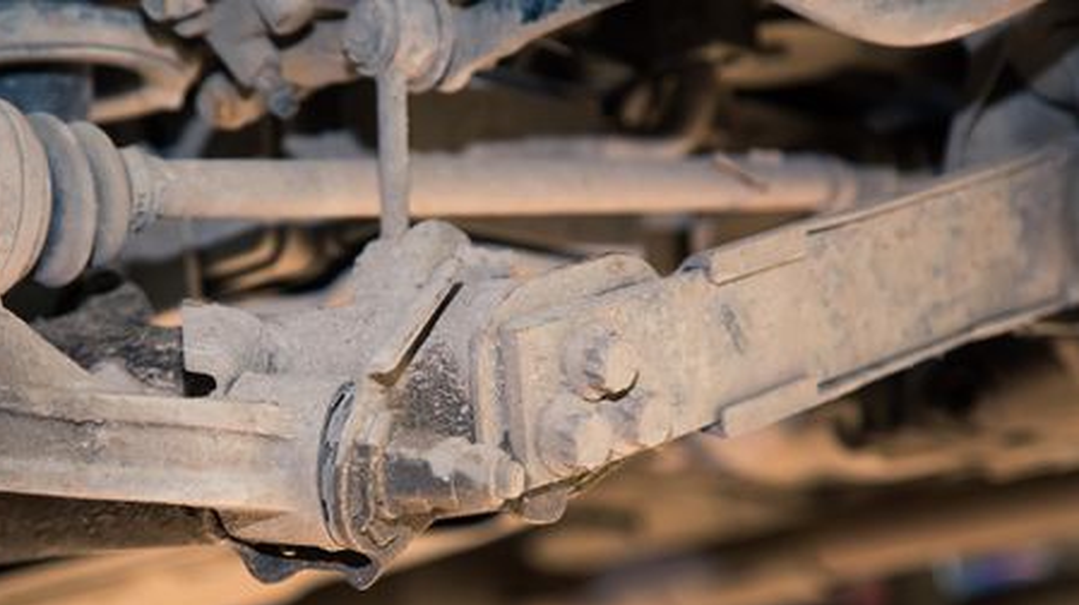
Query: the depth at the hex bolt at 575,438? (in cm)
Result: About 121.4 cm
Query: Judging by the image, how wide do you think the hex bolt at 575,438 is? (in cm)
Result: About 2.7 cm
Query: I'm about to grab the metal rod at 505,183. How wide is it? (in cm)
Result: About 2.7 cm
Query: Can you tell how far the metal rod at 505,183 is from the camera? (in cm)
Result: About 147.3 cm
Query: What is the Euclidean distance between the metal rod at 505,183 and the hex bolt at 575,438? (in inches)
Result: About 11.2 in
